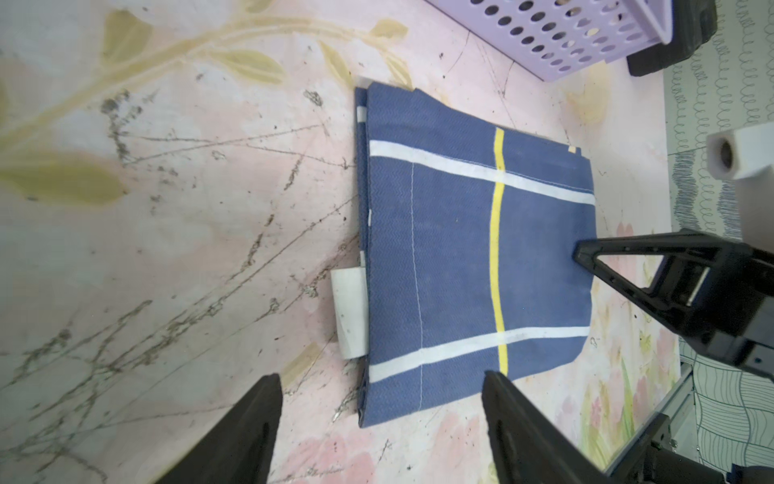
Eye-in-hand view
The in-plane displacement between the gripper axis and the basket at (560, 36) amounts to 13.1 cm right and 12.1 cm up.
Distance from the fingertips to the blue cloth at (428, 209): 9.7 cm.
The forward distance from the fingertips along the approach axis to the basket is 17.8 cm.
